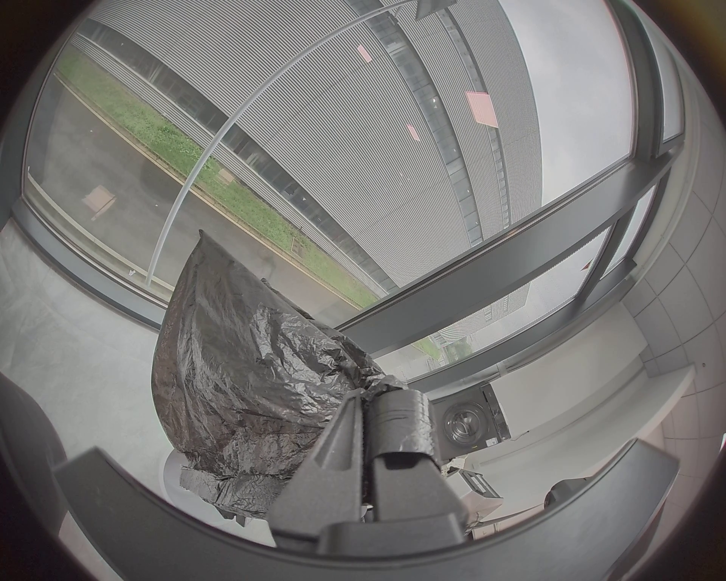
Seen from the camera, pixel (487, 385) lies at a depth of 1.621 meters.
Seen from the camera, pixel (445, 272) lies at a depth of 0.636 meters.
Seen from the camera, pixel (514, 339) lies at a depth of 1.615 meters.
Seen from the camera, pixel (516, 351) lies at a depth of 1.583 meters.
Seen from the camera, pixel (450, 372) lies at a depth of 1.793 meters.
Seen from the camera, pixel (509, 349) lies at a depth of 1.618 meters.
